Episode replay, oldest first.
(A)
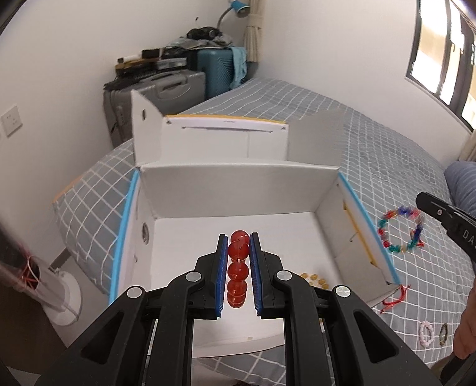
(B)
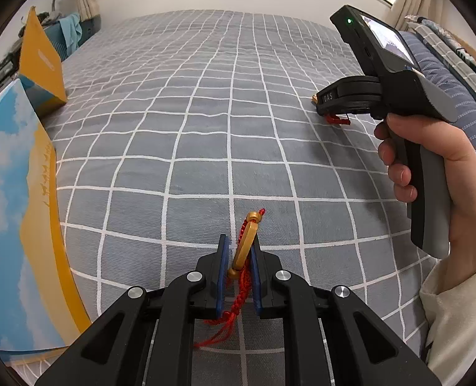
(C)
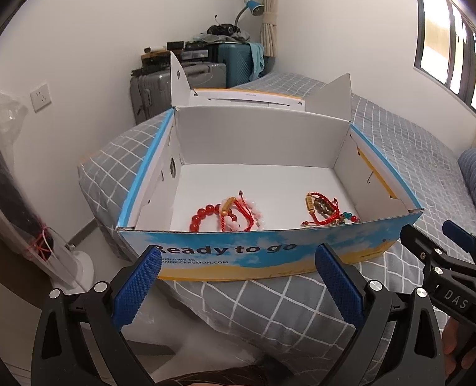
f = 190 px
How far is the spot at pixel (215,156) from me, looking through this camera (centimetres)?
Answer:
36.2 centimeters
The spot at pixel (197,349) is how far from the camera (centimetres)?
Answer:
53.9 centimeters
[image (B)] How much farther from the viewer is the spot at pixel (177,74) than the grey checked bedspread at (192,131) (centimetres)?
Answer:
8.5 centimeters
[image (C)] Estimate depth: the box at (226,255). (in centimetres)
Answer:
16.3 centimeters
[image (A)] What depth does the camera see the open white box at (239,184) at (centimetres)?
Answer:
30.5 centimeters
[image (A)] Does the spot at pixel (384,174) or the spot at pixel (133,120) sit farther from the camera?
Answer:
the spot at pixel (384,174)
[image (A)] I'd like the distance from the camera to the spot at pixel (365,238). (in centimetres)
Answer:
24.6 centimeters
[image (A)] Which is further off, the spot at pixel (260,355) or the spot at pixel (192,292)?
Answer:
the spot at pixel (260,355)
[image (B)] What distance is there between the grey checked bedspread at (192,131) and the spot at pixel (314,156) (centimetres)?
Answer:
13.0 centimeters
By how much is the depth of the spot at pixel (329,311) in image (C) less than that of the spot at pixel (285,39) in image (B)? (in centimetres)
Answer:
32.7 centimeters
